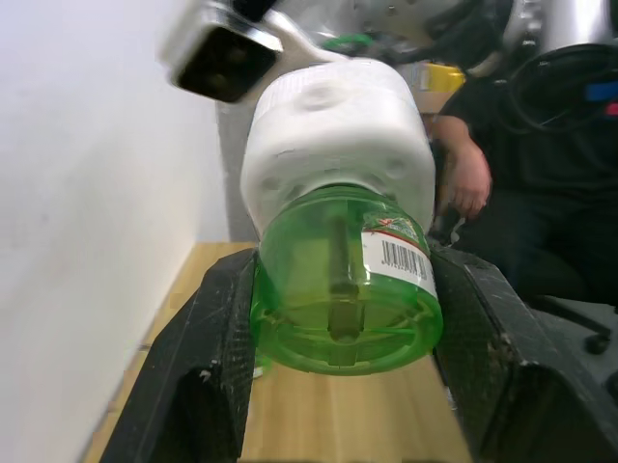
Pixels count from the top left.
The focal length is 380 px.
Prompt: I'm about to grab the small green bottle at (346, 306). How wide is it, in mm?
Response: About 37 millimeters across.

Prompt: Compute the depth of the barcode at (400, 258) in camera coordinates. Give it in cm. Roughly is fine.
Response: The camera is 8 centimeters from the barcode at (400, 258).

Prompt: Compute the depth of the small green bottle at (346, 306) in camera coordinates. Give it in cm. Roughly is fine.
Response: Looks like 7 centimeters.

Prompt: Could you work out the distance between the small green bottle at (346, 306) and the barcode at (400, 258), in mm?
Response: I'd say 15 millimeters.

